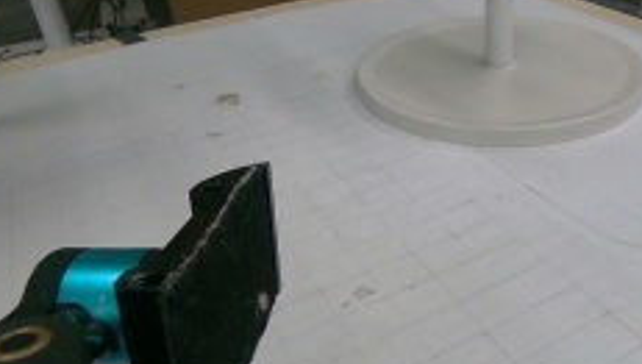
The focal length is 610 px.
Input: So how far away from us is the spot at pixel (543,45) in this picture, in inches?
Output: 17.6
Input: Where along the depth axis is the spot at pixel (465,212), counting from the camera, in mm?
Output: 301
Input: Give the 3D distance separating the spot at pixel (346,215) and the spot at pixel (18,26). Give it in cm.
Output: 241.7
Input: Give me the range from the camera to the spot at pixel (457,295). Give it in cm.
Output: 25.2
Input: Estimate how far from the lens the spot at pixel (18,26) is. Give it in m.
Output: 2.387
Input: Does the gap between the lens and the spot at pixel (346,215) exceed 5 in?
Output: yes
